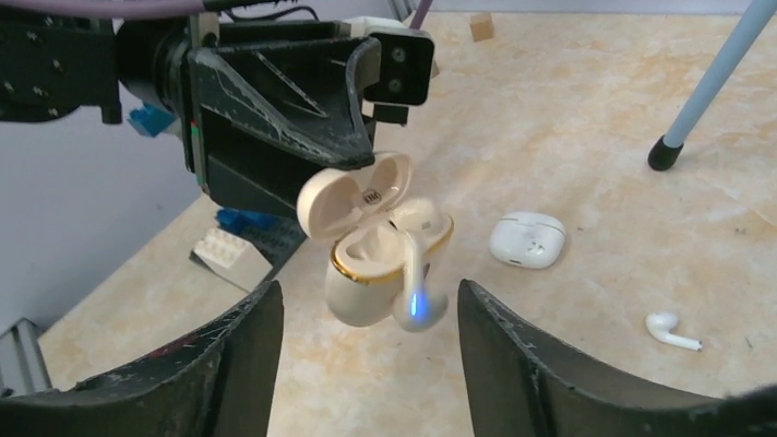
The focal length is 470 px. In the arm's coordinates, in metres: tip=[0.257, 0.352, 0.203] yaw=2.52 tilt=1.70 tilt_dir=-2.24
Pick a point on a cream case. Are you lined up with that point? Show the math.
Cream case: at (347, 199)
Where the gripper would land if it went straight down: (371, 292)
Error right in the picture: about -0.001 m
Error up in the picture: about 0.024 m
Picture right, in the arm's axes = (cos(yaw), sin(yaw)) = (cos(2.52), sin(2.52)) = (-0.813, 0.582)
Picture up, in the arm's axes = (-sin(yaw), cos(yaw)) = (-0.582, -0.813)
Move = error right * picture right + error up * picture up = -0.001 * (-0.813, 0.582) + 0.024 * (-0.582, -0.813) = (-0.013, -0.020) m
Target = tip + move = (0.257, 0.352) + (-0.013, -0.020) = (0.244, 0.332) m
Distance to move = sqrt((-0.013)^2 + (-0.020)^2) = 0.024 m
Lined up (within 0.02 m)? 0.024 >= 0.02, so no
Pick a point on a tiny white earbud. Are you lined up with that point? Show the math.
Tiny white earbud: at (661, 322)
Where the gripper would land if it went straight down: (371, 292)
Error right in the picture: about 0.117 m
Error up in the picture: about 0.077 m, ignoring height (the point only appears below the landing spot because of the viewpoint)
Picture right, in the arm's axes = (cos(yaw), sin(yaw)) = (cos(2.52), sin(2.52)) = (-0.813, 0.582)
Picture up, in the arm's axes = (-sin(yaw), cos(yaw)) = (-0.582, -0.813)
Move = error right * picture right + error up * picture up = 0.117 * (-0.813, 0.582) + 0.077 * (-0.582, -0.813) = (-0.140, 0.005) m
Target = tip + move = (0.257, 0.352) + (-0.140, 0.005) = (0.117, 0.357) m
Distance to move = sqrt((-0.140)^2 + 0.005^2) = 0.140 m
Lined up (within 0.02 m)? 0.140 >= 0.02, so no
